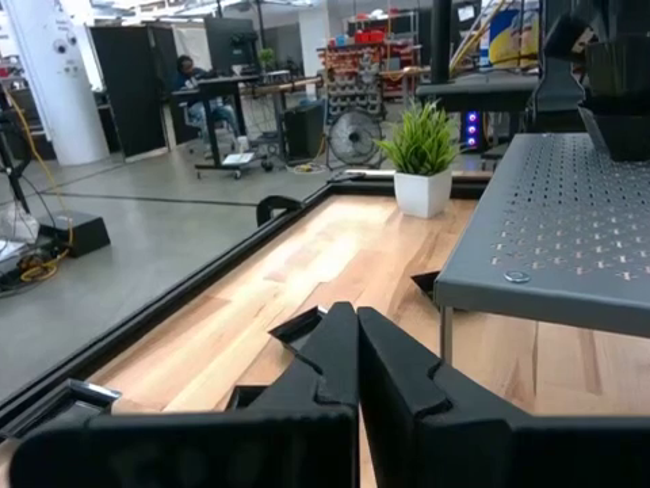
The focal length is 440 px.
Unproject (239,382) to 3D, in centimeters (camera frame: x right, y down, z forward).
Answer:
(-7.3, 11.8, 36.9)

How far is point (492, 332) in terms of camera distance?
0.397 metres

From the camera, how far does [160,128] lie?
479.4cm

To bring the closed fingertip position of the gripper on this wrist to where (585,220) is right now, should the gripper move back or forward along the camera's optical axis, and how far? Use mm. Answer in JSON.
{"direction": "forward", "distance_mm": 106}

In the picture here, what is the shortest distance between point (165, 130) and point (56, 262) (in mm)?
2483

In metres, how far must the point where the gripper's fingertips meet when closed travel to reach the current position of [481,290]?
0.083

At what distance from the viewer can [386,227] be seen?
25.78 inches

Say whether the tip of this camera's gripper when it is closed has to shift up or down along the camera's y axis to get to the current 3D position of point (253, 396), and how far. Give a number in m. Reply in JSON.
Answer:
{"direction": "down", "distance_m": 0.091}

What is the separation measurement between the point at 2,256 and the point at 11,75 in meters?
2.464

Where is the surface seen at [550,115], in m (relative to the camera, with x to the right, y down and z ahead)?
(0.332, -0.189, 0.647)

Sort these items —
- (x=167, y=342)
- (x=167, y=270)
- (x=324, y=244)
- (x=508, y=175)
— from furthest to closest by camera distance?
(x=167, y=270) → (x=324, y=244) → (x=167, y=342) → (x=508, y=175)

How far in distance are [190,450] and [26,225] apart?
3398 millimetres

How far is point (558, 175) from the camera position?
0.942 ft

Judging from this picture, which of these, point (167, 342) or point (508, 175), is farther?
point (167, 342)

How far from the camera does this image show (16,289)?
8.224ft

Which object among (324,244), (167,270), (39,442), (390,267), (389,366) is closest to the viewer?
(39,442)

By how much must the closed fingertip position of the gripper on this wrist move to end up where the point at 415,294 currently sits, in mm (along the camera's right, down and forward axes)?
(88, 35, 365)

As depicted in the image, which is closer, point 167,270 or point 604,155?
point 604,155

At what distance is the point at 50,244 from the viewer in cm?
285.6

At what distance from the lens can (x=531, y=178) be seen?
286 mm

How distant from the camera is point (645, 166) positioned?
295mm

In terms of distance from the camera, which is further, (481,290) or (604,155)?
(604,155)

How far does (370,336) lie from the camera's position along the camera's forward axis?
86 millimetres

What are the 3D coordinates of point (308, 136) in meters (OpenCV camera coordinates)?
(-0.163, -1.017, 4.159)

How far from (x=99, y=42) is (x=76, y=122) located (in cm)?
83.6

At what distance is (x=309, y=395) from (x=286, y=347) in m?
0.349

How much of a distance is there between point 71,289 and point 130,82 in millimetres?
2917
